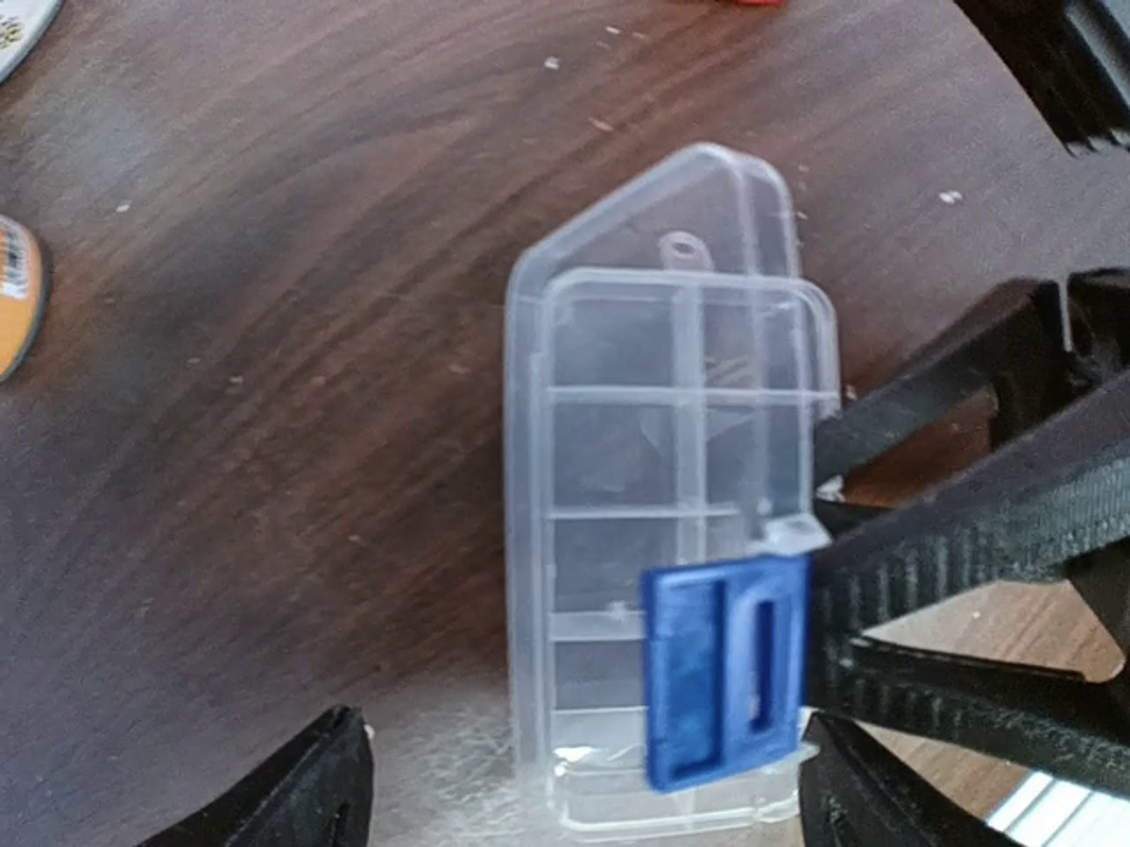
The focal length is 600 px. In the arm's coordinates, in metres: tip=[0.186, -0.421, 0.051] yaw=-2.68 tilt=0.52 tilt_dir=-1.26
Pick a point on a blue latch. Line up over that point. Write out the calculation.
Blue latch: pixel (724, 648)
Going straight down, the gripper lands at: (572, 681)
Offset right in the image: about 0.014 m
Offset up in the image: about 0.026 m
Image right, in the arm's axes = (cos(yaw), sin(yaw)) = (cos(-2.68), sin(-2.68)) = (-0.895, -0.445)
Image up, in the arm's axes = (-sin(yaw), cos(yaw)) = (0.445, -0.895)
Move = offset right * image right + offset up * image up = 0.014 * (-0.895, -0.445) + 0.026 * (0.445, -0.895) = (-0.001, -0.029) m
Target = tip + move = (0.186, -0.421) + (-0.001, -0.029) = (0.185, -0.450) m
Distance to move = sqrt((-0.001)^2 + (-0.029)^2) = 0.029 m
Lined up before moving (within 0.02 m)? 0.029 >= 0.02, so no
